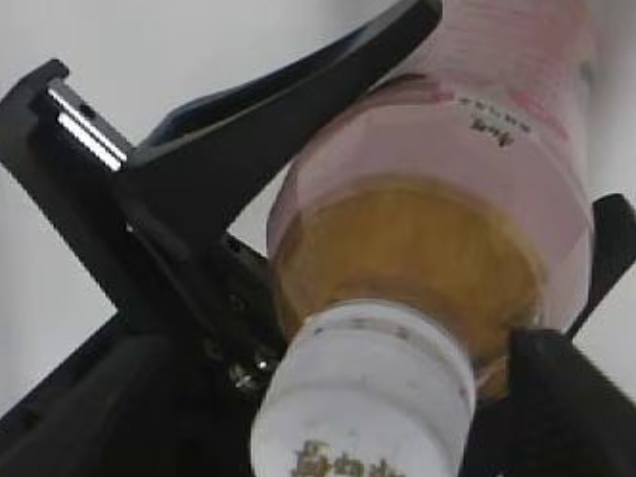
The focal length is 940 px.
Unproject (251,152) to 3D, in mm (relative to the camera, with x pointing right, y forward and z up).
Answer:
(-13, 184, 17)

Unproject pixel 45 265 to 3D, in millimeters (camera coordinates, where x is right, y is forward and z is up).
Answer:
(-126, 440, -12)

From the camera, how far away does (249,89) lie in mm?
205

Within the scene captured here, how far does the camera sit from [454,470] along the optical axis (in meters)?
0.124

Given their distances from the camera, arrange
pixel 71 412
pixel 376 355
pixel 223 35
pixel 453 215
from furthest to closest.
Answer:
pixel 223 35, pixel 453 215, pixel 376 355, pixel 71 412

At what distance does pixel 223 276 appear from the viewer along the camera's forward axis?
20.1 centimetres

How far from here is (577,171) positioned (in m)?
0.178

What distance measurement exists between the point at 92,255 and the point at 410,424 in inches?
3.77

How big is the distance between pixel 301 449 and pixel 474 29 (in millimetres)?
128

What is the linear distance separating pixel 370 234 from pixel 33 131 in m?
0.083

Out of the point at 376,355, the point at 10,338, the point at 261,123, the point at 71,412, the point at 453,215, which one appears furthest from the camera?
the point at 10,338

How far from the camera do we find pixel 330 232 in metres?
0.155

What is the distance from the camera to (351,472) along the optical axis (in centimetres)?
12.5

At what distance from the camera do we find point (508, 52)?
0.208 metres

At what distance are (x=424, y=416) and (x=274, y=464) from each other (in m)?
0.022

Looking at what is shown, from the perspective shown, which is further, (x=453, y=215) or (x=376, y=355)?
(x=453, y=215)

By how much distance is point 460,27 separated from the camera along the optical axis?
22.1cm

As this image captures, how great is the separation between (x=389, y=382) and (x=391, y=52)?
0.080 meters

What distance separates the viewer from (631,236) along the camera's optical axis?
0.198m

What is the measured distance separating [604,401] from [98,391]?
5.3 cm

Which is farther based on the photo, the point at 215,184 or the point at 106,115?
the point at 106,115

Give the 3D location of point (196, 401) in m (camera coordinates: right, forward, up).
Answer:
(-0.025, 0.193, -0.033)

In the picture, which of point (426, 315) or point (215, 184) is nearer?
point (426, 315)
